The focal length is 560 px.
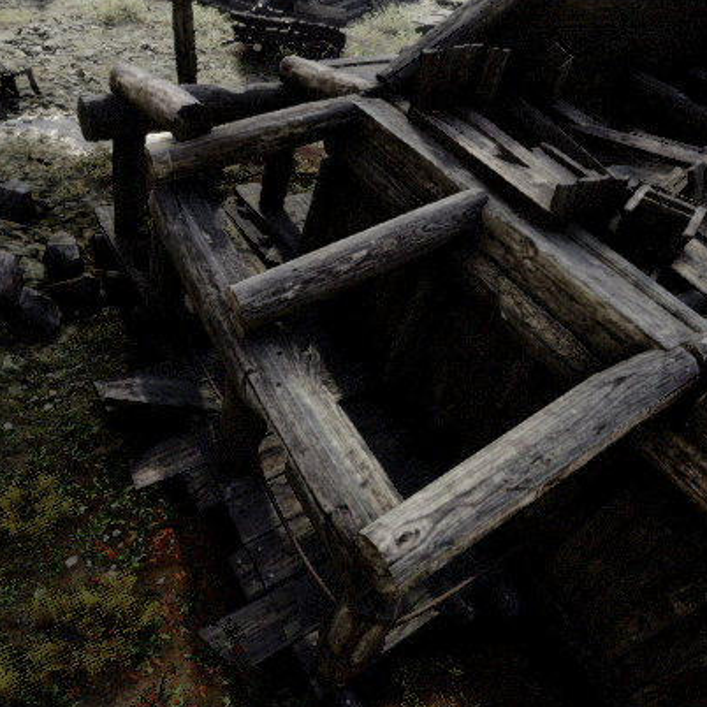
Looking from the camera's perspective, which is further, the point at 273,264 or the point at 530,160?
the point at 273,264

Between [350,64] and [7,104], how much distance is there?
818 centimetres

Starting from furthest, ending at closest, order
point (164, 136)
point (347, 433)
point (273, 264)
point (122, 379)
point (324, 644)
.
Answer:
1. point (164, 136)
2. point (273, 264)
3. point (122, 379)
4. point (324, 644)
5. point (347, 433)

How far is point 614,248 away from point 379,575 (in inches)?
139

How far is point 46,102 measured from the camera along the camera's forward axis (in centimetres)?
1223

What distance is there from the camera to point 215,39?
15944mm

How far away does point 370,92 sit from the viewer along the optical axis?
640 cm

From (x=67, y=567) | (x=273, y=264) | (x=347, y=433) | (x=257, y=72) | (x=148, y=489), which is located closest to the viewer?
(x=347, y=433)

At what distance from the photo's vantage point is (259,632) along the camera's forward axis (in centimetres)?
525

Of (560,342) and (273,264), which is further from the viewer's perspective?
(273,264)

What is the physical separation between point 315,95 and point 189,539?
5.76 metres

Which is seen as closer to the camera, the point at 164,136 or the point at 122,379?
the point at 122,379

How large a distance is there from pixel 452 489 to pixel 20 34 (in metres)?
17.0

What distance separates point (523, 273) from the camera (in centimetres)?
473

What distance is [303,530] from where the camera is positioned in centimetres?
591

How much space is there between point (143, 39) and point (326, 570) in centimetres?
1564

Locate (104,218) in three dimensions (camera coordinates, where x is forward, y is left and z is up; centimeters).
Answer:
(918, 399, 219)

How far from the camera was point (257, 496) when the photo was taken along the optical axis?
20.0 ft

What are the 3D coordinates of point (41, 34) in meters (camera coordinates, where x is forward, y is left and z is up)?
(14.63, 8.04, 8.29)

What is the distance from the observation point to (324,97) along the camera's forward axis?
7364 millimetres

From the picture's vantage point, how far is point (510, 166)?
17.5 ft

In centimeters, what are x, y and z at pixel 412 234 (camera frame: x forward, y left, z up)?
(481, -52, 104)

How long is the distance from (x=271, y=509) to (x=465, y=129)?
4.49m
